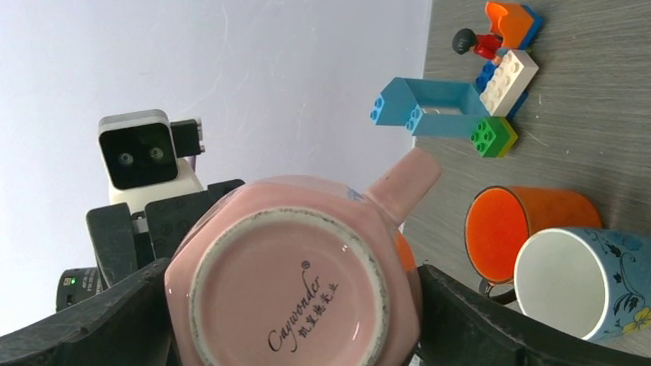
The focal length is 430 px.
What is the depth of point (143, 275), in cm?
12.3
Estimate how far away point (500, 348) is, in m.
0.08
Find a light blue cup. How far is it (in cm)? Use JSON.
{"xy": [607, 282], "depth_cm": 26.5}
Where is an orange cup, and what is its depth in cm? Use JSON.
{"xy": [513, 212], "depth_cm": 37.4}
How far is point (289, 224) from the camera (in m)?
0.10
